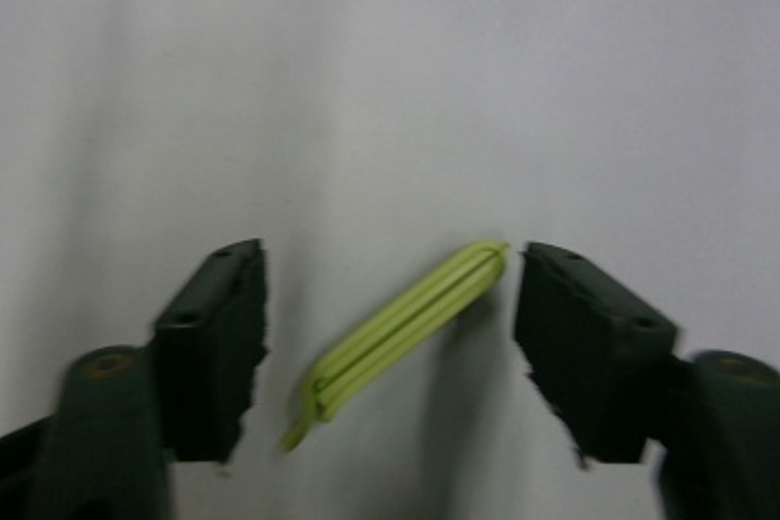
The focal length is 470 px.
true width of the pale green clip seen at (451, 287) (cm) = 1
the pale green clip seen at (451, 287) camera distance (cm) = 11
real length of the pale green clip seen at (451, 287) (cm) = 6
